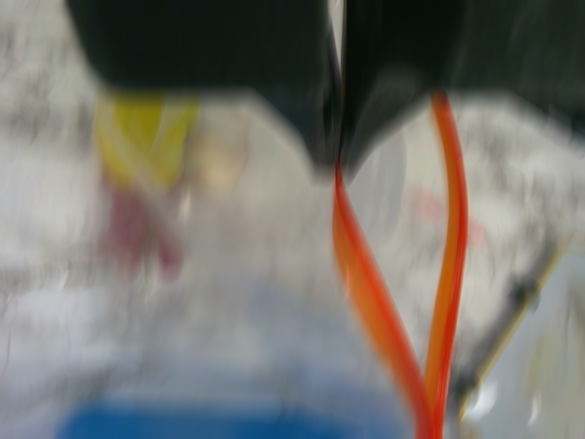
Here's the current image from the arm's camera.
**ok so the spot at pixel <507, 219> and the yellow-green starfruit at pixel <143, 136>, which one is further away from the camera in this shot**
The spot at pixel <507, 219>

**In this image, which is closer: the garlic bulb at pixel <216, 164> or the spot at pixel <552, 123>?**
The garlic bulb at pixel <216, 164>

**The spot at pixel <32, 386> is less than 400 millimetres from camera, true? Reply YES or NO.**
YES

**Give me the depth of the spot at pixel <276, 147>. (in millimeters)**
Roughly 369 millimetres

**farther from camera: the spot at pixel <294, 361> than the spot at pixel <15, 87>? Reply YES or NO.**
YES

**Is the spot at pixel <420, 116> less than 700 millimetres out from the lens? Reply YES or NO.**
YES

